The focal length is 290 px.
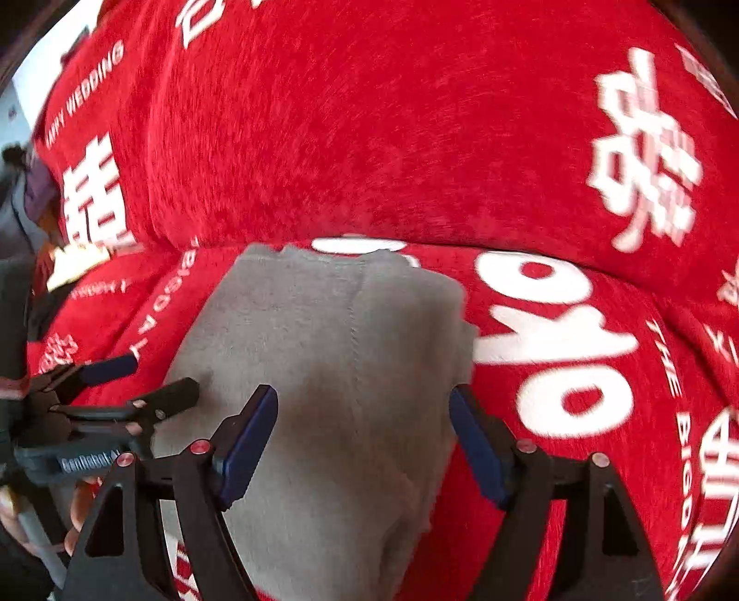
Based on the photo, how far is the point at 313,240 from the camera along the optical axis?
1.016ft

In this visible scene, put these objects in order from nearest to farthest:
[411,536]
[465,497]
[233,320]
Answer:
[411,536] < [465,497] < [233,320]

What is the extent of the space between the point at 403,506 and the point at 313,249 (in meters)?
0.270

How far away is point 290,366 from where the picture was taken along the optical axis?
0.596 ft

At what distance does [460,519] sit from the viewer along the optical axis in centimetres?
13.7

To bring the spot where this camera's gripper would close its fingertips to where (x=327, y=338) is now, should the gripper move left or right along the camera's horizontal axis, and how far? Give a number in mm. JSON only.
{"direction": "left", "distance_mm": 25}

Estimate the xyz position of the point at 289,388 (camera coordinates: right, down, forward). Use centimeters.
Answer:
(-4.6, 4.6, 17.1)

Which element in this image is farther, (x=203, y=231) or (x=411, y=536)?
(x=203, y=231)

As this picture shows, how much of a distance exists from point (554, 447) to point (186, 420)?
0.263 meters

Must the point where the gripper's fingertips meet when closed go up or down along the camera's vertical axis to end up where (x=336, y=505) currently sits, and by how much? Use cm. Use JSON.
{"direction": "down", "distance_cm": 6.3}

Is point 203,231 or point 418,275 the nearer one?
point 418,275

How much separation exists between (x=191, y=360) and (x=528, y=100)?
33.0cm

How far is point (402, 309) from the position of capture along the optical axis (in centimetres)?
19.6

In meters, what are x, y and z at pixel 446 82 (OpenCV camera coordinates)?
(0.062, -0.171, 0.149)

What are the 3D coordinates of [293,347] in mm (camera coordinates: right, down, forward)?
(-48, 22, 191)

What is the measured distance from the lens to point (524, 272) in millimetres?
241

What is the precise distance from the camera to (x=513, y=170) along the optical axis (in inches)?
7.01

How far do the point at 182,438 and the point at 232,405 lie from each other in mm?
47

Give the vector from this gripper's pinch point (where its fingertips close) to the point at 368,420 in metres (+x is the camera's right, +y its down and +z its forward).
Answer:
(0.002, 0.023, 0.023)

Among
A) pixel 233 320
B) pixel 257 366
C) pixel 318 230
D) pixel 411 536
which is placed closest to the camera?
pixel 411 536

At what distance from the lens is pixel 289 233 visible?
0.302m

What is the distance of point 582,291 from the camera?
232mm

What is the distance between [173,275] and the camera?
0.366m

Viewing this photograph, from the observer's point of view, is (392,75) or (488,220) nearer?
(392,75)

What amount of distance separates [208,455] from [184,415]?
0.129m

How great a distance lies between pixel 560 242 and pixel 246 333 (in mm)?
288

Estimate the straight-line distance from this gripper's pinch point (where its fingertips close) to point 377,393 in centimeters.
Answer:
3.5
